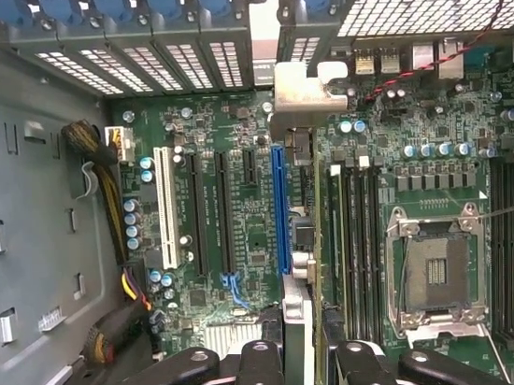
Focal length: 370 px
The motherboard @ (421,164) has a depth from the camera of 10.8 inches.
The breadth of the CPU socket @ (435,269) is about 3.0 inches.
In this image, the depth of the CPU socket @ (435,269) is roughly 11.0 inches.
